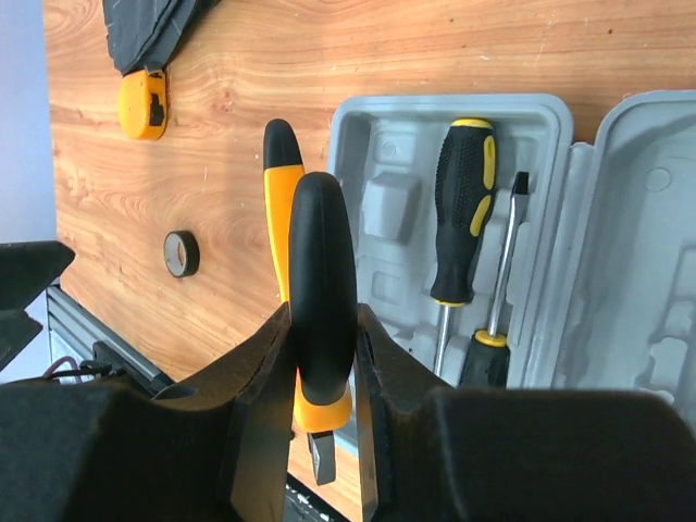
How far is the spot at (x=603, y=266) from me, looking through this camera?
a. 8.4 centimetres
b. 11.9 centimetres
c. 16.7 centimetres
c
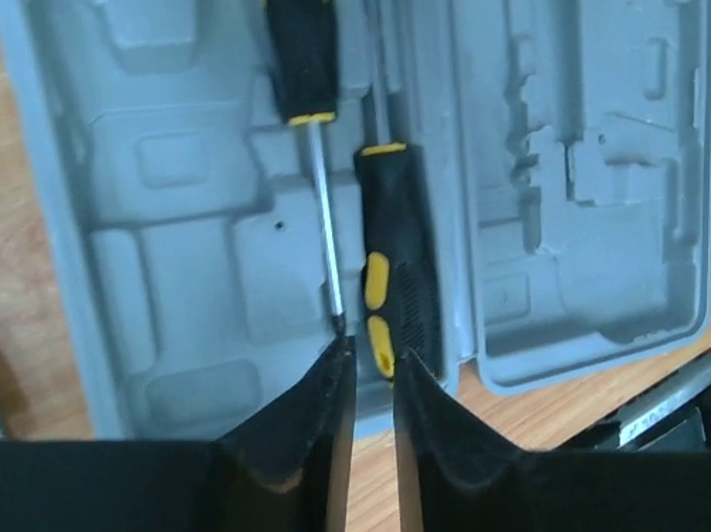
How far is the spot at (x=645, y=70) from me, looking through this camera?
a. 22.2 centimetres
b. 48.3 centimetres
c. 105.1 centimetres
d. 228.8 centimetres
a
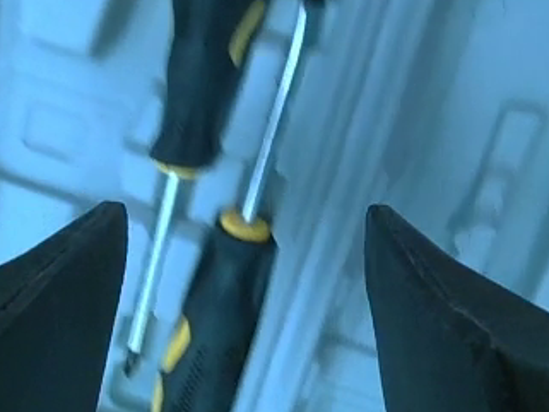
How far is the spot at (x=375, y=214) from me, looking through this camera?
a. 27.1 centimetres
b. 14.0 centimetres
b
